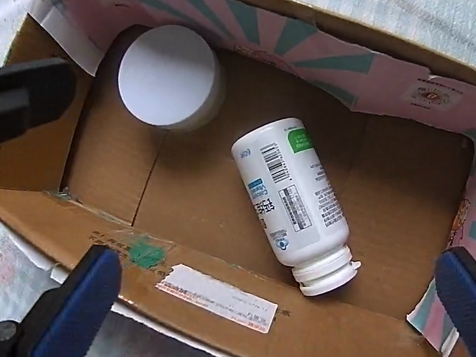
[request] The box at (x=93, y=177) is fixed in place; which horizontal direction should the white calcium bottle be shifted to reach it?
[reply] Left
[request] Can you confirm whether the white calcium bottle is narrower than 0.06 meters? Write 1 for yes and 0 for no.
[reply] 1
